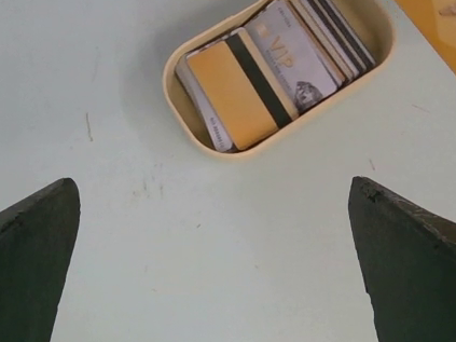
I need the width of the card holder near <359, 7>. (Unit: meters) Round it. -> 0.11 m
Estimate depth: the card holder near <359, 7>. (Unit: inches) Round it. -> 16 in
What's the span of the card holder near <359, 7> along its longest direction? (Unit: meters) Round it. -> 0.19 m
